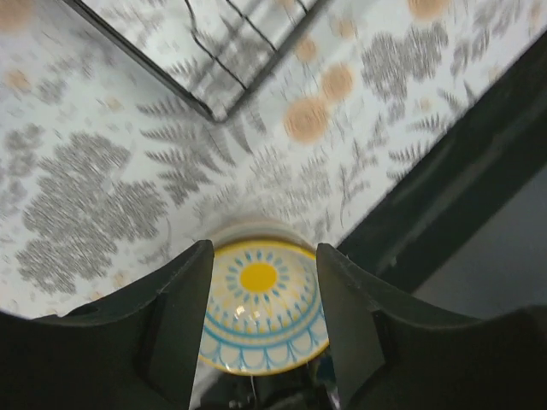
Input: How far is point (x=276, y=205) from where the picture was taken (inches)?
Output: Around 12.5 inches.
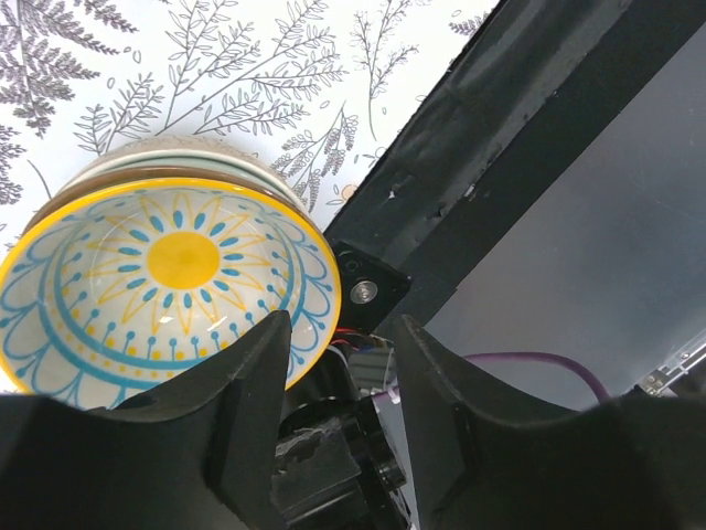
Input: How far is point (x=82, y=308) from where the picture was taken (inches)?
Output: Around 6.8 inches.
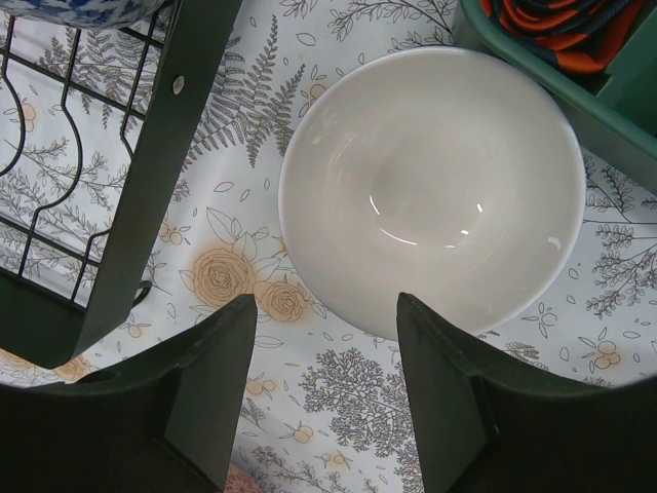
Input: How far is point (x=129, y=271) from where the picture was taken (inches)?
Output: Around 8.5 inches.
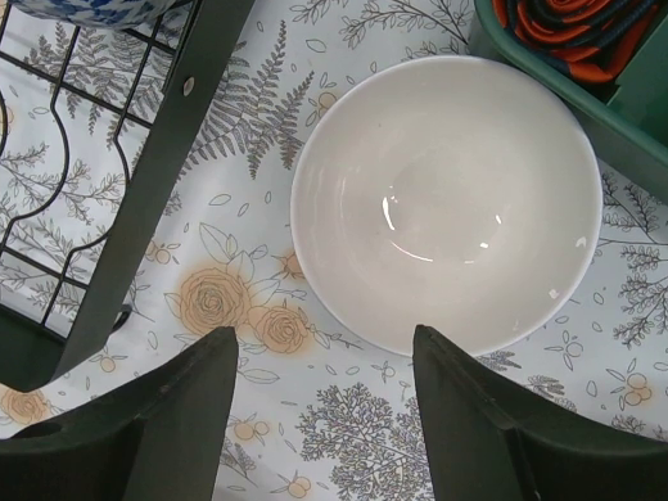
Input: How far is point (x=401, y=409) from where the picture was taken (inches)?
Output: Around 10.9 inches.
